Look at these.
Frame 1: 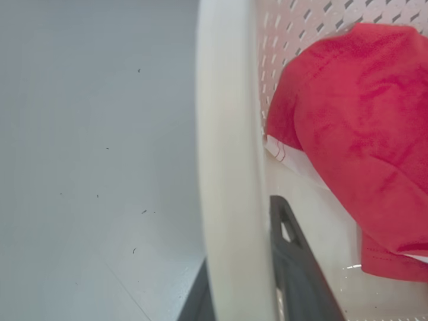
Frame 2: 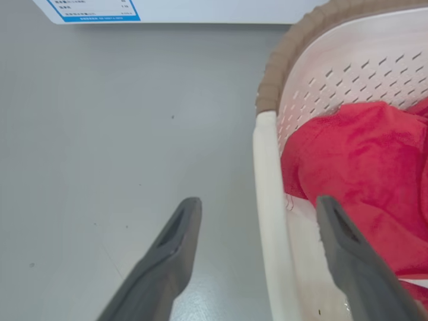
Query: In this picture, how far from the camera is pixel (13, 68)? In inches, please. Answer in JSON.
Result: {"answer_in": 12.3}
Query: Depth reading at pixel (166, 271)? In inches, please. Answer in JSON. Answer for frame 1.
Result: {"answer_in": 9.5}
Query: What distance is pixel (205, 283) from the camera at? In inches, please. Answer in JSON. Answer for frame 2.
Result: {"answer_in": 10.1}
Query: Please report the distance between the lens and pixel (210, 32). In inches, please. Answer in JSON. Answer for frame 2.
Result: {"answer_in": 11.6}
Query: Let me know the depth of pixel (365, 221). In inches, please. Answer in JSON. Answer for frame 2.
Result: {"answer_in": 8.3}
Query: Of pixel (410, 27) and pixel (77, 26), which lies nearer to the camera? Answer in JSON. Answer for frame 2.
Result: {"answer": "pixel (410, 27)"}
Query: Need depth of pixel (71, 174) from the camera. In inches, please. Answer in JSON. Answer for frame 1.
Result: {"answer_in": 10.0}
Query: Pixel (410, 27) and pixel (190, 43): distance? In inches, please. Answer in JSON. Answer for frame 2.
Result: {"answer_in": 7.9}
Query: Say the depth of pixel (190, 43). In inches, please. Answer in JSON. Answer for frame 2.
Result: {"answer_in": 11.6}
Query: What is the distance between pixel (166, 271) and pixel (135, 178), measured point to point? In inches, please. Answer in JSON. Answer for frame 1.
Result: {"answer_in": 3.1}
